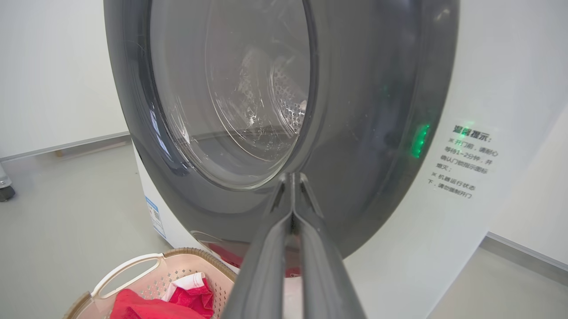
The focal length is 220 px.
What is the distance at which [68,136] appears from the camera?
0.820m

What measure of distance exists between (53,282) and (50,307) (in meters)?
0.068

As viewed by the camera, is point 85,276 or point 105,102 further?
point 105,102

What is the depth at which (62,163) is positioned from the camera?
869 millimetres

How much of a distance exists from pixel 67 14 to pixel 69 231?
2.528 feet

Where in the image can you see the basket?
(128, 268)

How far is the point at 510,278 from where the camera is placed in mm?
559

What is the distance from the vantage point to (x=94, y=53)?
817 millimetres

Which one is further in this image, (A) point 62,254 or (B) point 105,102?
(B) point 105,102

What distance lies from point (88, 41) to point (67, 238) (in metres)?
0.733

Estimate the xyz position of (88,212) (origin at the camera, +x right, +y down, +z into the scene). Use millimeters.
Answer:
(-628, 112, 684)

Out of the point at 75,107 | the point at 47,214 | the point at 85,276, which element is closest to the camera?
the point at 85,276

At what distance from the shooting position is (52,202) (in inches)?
27.99

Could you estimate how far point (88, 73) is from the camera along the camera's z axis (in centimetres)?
81.9

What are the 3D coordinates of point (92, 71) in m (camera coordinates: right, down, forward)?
(-0.754, -0.424, 0.829)

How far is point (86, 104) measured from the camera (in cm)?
84.1

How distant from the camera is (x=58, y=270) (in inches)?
19.41

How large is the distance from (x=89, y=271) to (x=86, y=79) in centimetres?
75.7
